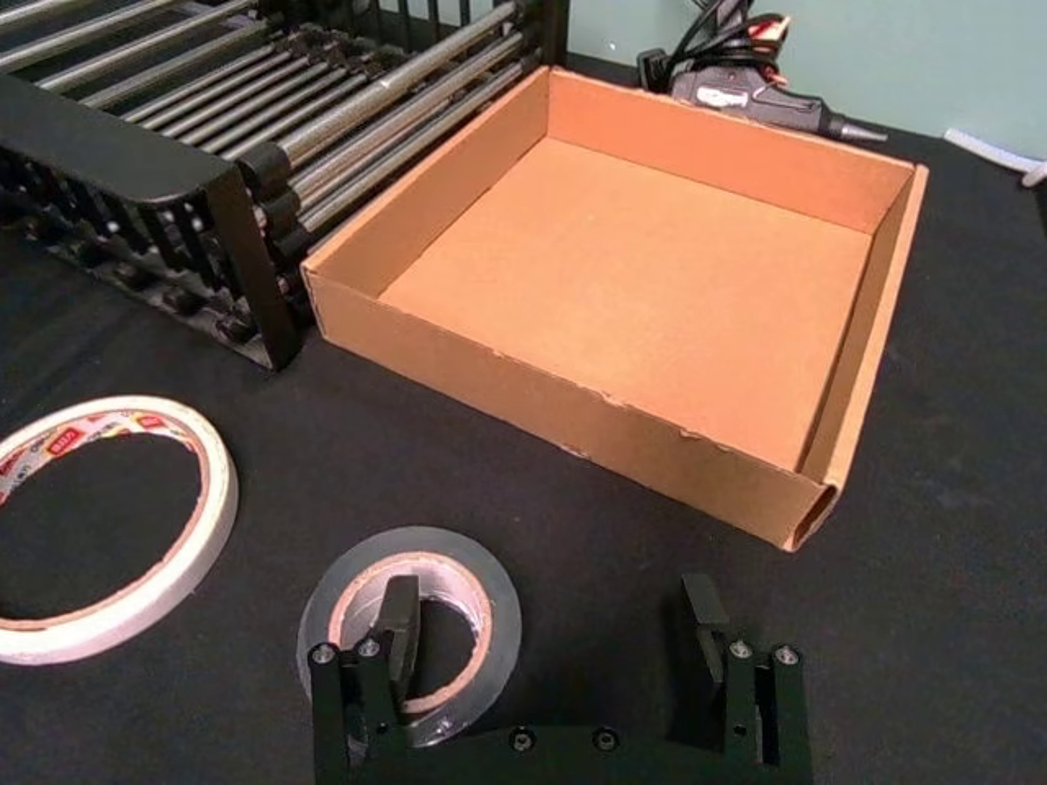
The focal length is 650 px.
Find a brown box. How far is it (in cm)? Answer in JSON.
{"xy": [651, 282], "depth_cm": 29.6}
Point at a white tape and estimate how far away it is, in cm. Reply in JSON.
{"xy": [89, 630], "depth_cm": 18.0}
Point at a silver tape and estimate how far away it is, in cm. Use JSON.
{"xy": [460, 576], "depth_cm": 19.0}
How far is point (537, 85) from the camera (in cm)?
34.6
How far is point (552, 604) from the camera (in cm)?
20.0
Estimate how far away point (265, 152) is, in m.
0.217
